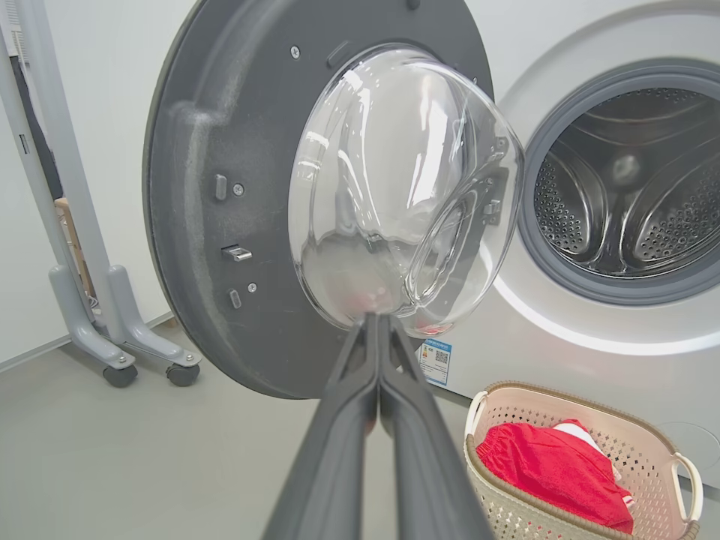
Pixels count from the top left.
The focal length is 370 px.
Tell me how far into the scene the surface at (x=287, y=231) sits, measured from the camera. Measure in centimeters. 28.9 centimeters.
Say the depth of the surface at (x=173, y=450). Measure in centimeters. It's about 62.2 centimeters away.
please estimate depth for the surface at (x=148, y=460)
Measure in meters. About 0.602 meters from the camera.
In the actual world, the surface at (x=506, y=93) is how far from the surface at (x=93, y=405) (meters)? 0.909 meters
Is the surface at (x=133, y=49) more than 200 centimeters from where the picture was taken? no
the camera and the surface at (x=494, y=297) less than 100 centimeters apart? yes
